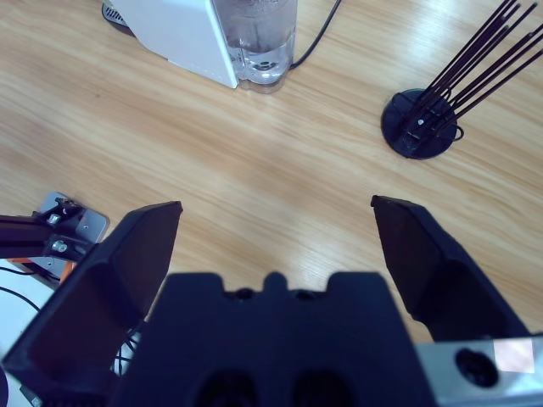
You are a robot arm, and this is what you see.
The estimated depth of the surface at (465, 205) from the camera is 37.2 cm.
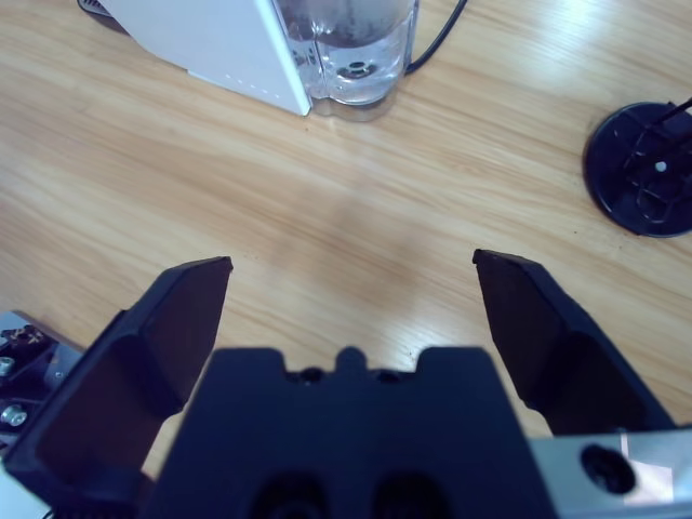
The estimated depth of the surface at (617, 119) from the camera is 25.1 cm.
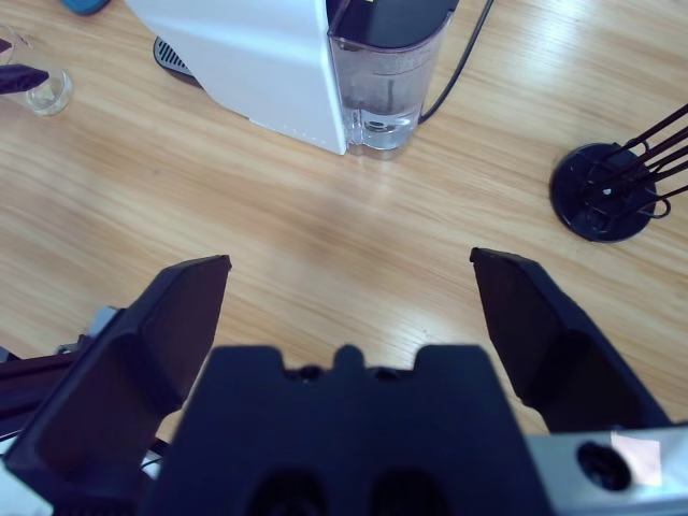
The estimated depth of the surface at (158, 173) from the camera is 38.7 cm.
